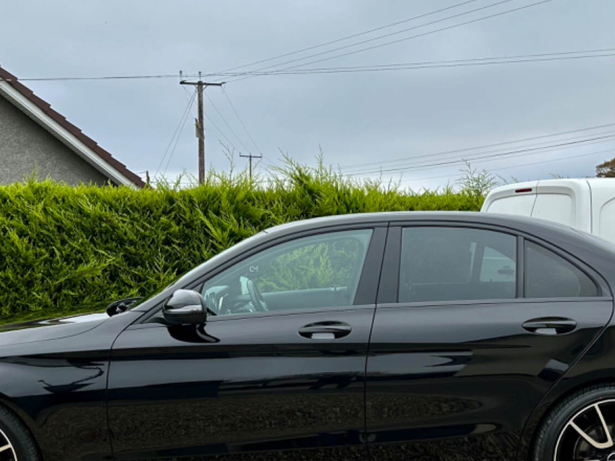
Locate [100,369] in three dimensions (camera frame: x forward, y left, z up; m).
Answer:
(3.81, 0.99, -0.67)

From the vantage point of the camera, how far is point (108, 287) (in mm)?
7987

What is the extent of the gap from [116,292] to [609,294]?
5395 mm

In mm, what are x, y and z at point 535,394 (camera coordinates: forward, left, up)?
(3687, -1080, -776)

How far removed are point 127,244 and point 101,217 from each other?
0.38m

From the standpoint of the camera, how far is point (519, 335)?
3740 mm

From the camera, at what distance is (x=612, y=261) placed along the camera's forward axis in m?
3.92

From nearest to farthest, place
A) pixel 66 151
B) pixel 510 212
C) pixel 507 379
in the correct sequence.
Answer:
pixel 507 379 → pixel 510 212 → pixel 66 151

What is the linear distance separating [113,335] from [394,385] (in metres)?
1.38

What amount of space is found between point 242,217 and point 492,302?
491cm

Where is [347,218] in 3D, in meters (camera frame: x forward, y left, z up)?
(4.15, -0.21, 0.06)

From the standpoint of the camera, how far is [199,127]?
33715 millimetres

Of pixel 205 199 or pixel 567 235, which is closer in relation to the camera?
pixel 567 235

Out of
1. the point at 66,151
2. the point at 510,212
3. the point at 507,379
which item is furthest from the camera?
the point at 66,151

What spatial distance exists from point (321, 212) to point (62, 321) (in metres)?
4.92

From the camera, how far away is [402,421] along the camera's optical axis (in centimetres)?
372

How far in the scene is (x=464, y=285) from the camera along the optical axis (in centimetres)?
393

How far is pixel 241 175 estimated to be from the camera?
8.64m

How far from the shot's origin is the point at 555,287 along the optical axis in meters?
3.87

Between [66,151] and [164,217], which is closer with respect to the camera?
[164,217]

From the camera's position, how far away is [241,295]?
399 cm

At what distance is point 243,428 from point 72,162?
49.4 ft

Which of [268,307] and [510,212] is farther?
[510,212]
